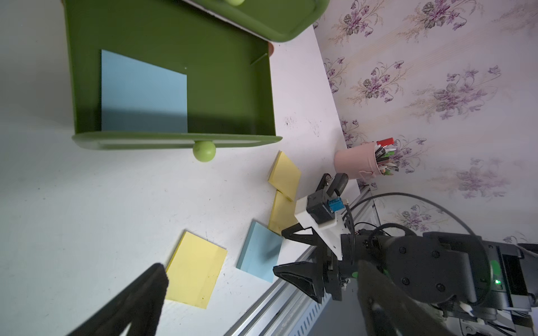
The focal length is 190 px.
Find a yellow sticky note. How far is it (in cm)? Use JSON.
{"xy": [193, 270], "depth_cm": 26.6}
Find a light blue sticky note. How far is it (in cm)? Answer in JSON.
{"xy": [143, 90], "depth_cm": 18.9}
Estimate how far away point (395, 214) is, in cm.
70.6
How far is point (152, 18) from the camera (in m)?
0.194
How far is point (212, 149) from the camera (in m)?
0.195
